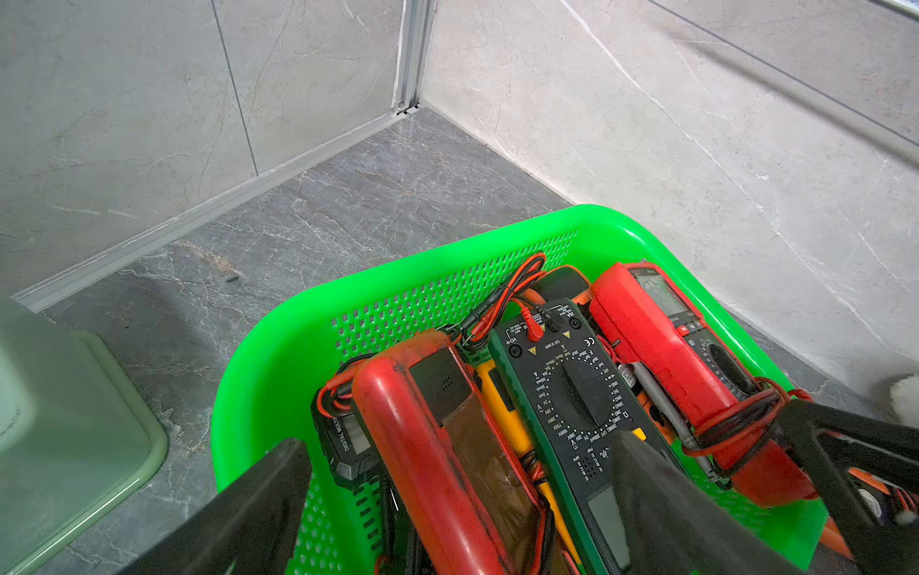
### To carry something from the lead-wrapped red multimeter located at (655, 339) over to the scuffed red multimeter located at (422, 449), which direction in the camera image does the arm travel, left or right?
left

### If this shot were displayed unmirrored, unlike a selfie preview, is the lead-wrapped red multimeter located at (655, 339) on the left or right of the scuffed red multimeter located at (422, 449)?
right

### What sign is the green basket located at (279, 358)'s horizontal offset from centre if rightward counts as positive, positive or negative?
negative

